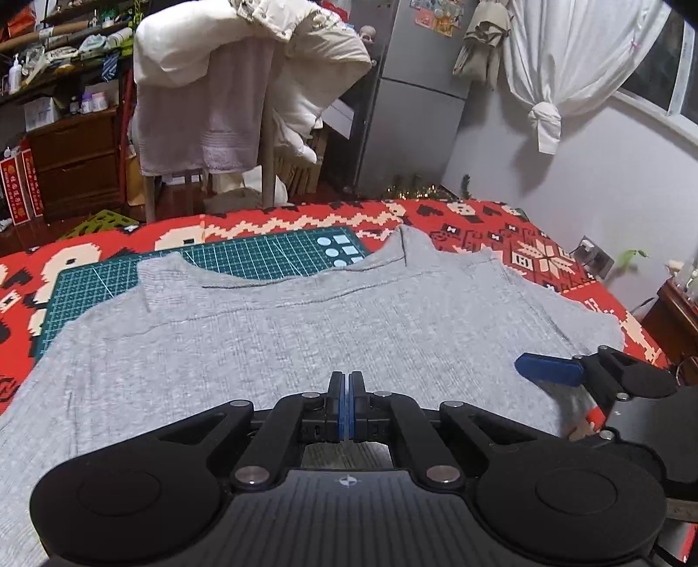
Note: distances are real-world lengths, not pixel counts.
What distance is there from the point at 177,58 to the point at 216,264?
48.5 cm

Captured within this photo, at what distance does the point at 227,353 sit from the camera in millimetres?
185

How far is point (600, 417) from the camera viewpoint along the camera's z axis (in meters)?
0.202

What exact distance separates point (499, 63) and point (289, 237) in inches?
57.39

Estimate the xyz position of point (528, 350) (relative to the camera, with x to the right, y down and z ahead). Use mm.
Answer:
(150, 39, 239)

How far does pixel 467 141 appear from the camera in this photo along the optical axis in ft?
4.948

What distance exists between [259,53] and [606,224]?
50.92 inches

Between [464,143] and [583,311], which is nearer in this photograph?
[583,311]

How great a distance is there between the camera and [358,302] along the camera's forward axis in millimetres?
236

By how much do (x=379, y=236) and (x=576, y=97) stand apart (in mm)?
1182

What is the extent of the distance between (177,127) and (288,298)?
621 mm

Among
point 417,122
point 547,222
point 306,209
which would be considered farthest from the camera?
point 417,122

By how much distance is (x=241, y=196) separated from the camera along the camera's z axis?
1250mm

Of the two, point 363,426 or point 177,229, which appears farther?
point 177,229

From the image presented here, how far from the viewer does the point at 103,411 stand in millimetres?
138

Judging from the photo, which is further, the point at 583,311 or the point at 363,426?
the point at 583,311

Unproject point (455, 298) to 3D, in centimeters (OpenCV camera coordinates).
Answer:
(9.1, -0.5, 26.7)

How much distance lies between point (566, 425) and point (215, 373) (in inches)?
9.59

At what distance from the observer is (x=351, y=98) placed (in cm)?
131.3

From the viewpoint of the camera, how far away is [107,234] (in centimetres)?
27.0

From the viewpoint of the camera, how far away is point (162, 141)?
0.586 m

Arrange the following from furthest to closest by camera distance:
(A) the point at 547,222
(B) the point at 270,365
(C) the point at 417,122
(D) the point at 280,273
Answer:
(C) the point at 417,122, (A) the point at 547,222, (D) the point at 280,273, (B) the point at 270,365

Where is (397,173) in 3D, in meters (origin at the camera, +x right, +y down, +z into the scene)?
(0.248, -0.664, 1.545)
